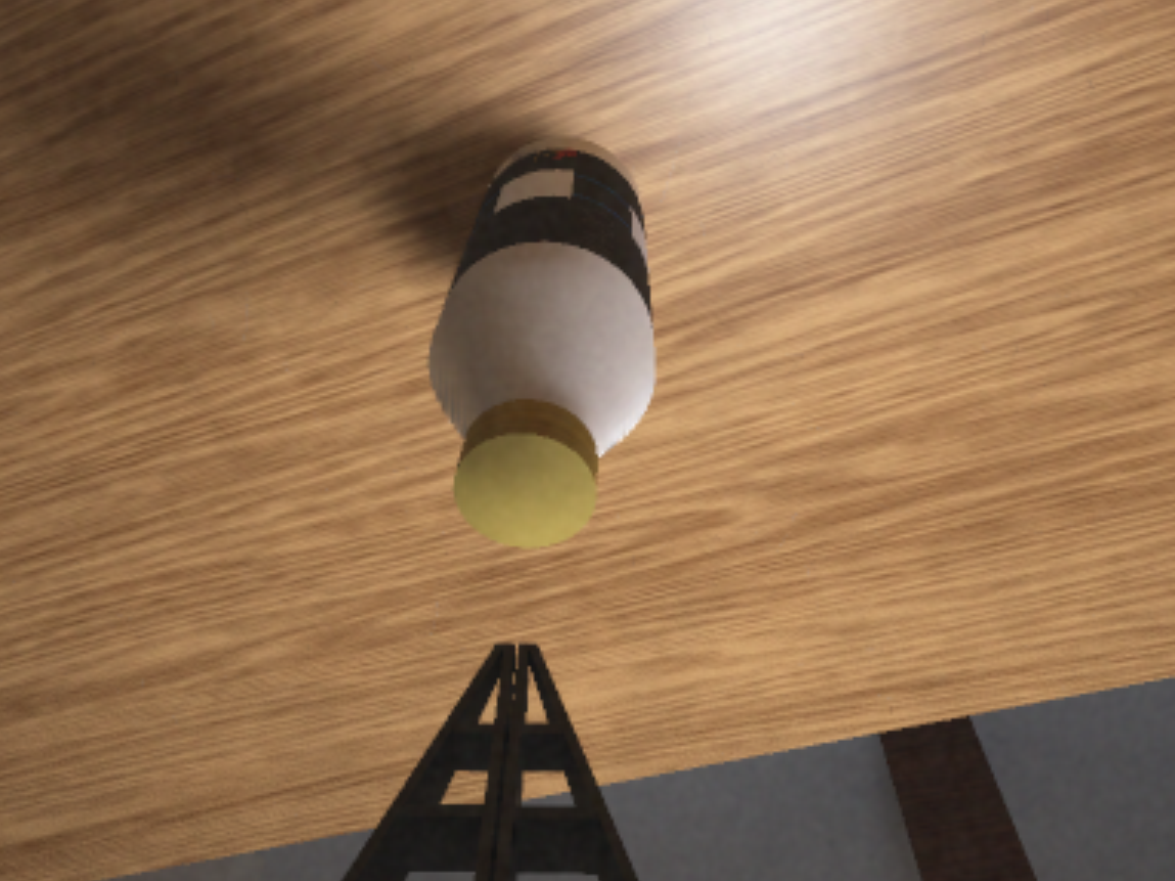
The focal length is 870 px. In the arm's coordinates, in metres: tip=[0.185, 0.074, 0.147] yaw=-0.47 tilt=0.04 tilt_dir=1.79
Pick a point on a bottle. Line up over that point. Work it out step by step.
Bottle: pixel (544, 339)
Going straight down, the gripper lands at: (540, 461)
Offset right in the image ≈ -0.001 m
Offset up in the image ≈ 0.012 m
Image right, in the arm's axes = (cos(yaw), sin(yaw)) = (cos(-0.47), sin(-0.47)) = (0.892, -0.453)
Image up, in the arm's axes = (-sin(yaw), cos(yaw)) = (0.453, 0.892)
Move = offset right * image right + offset up * image up = -0.001 * (0.892, -0.453) + 0.012 * (0.453, 0.892) = (0.005, 0.011) m
New position = tip + move = (0.185, 0.074) + (0.005, 0.011) = (0.190, 0.085) m
Distance to move = sqrt(0.005^2 + 0.011^2) = 0.012 m
Already lined up (within 0.02 m)? 0.012 < 0.02, so yes
